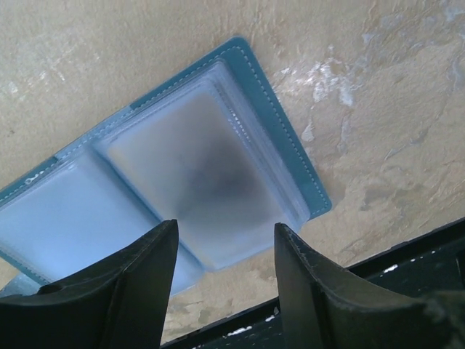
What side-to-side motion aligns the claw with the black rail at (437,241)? 13.8 centimeters right
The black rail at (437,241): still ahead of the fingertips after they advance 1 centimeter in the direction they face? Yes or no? yes
